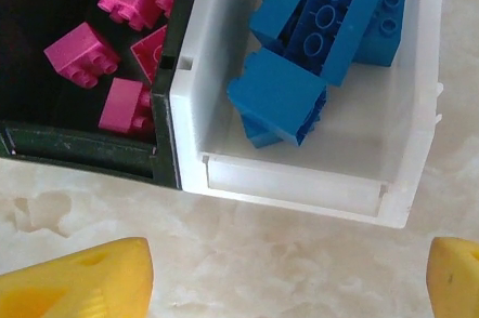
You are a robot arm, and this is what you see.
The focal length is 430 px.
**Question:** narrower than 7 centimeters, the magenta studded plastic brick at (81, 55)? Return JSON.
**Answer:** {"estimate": true}

